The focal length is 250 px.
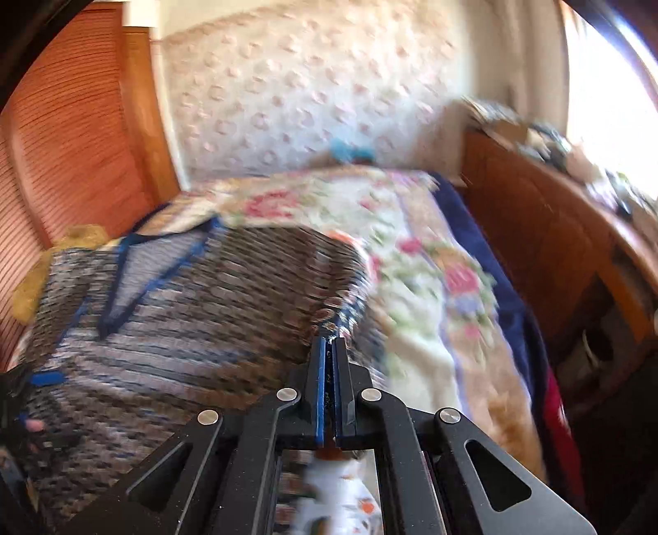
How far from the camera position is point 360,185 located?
3.643 ft

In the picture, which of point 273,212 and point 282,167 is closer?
point 273,212

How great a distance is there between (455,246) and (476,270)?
0.119 metres

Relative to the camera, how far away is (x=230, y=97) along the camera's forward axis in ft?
4.812

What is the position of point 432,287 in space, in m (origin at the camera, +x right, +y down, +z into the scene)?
(0.275, 0.014, 0.630)

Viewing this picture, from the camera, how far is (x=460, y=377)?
0.440 metres

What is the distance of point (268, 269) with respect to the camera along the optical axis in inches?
12.92

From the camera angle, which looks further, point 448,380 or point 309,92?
point 309,92

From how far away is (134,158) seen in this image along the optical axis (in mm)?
921

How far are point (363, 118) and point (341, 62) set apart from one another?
463 millimetres

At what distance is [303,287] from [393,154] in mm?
1744

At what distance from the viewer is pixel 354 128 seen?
161.0 cm

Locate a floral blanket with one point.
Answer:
(424, 329)

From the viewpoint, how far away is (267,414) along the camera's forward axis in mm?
68

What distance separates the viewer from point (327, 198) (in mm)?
1034

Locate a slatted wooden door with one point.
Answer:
(70, 144)

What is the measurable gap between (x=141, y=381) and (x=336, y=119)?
1.887m

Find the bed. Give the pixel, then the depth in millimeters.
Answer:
(432, 296), 604 millimeters

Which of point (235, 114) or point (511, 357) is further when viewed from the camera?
point (235, 114)

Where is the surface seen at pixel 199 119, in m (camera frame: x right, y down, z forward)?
(-1.002, -1.296, 1.575)
